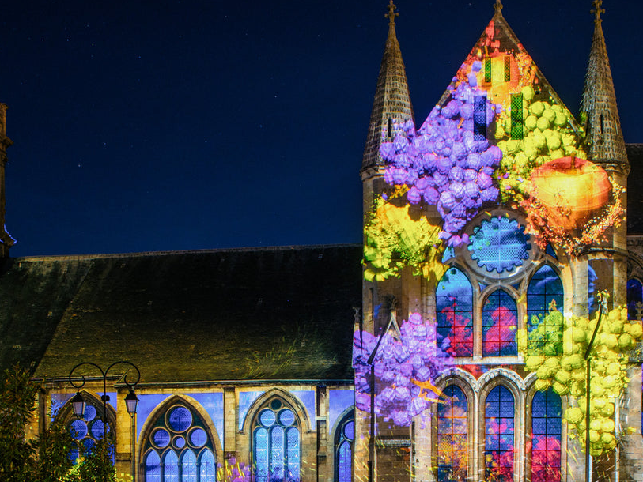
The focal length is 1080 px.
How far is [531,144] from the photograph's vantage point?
109 feet

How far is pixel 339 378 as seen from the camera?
37110mm

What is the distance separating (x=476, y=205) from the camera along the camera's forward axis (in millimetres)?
33236

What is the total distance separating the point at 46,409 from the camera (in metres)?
39.3

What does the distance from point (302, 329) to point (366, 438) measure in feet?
25.5

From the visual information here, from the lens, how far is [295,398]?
37682 millimetres

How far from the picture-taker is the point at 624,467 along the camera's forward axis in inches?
1265

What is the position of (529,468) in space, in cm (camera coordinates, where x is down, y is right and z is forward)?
(690, 629, 3222)

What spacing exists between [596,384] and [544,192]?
19.9ft

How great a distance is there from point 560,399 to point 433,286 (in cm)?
517

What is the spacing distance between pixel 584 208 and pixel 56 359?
20.1m

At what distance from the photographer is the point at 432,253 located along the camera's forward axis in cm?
3309

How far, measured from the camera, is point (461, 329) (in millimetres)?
33371

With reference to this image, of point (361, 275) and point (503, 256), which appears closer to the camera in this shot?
point (503, 256)

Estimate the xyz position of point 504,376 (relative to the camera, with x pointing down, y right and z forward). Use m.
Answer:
(4.14, 5.61, 32.64)

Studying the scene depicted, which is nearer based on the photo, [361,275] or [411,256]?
[411,256]

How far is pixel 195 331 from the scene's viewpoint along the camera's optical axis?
40869 mm

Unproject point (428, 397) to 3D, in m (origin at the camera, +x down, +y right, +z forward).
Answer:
(4.79, 3.26, 32.61)

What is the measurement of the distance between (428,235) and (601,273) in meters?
5.36

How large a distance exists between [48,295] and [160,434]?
8815 millimetres

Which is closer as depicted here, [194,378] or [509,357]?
[509,357]
